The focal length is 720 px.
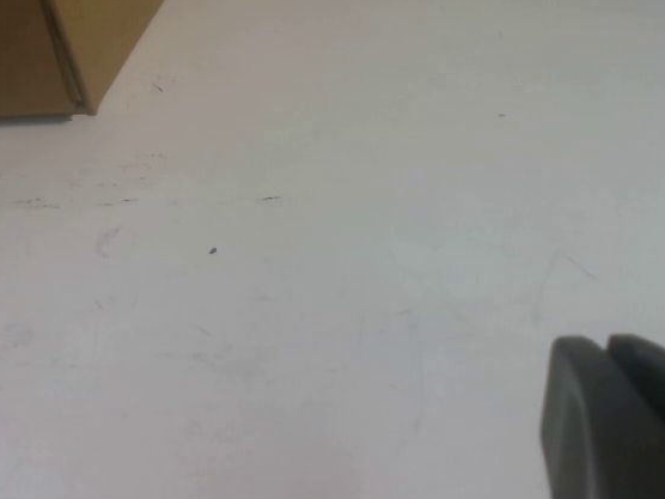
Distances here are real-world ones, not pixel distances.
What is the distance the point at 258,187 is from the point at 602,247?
0.585ft

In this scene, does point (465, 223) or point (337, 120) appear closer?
point (465, 223)

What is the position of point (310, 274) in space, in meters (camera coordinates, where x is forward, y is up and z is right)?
(0.339, -0.012, -0.010)

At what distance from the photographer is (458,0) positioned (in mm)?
565

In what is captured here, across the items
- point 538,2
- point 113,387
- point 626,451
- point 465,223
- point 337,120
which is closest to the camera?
point 626,451

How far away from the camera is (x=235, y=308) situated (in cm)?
32.6

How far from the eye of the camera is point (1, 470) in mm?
271

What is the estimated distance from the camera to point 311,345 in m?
0.305

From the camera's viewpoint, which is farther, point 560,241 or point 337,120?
point 337,120

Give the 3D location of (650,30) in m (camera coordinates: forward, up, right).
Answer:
(0.497, 0.148, 0.215)

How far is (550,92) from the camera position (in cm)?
44.6

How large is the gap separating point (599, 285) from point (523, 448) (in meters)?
0.094

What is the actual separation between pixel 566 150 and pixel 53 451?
0.295m

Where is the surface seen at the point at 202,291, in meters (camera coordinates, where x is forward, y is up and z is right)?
(0.336, -0.020, -0.061)

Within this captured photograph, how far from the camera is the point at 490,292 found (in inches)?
12.58

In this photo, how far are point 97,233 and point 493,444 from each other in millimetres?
229

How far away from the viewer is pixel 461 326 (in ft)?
1.004

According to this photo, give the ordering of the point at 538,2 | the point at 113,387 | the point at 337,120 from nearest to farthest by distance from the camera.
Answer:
the point at 113,387 < the point at 337,120 < the point at 538,2

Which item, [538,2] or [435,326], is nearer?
[435,326]

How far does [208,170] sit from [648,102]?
25.9 cm

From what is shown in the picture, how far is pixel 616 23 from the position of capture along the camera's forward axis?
51.0 centimetres

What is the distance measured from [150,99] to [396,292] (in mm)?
252

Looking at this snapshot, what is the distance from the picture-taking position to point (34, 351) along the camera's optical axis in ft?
1.038
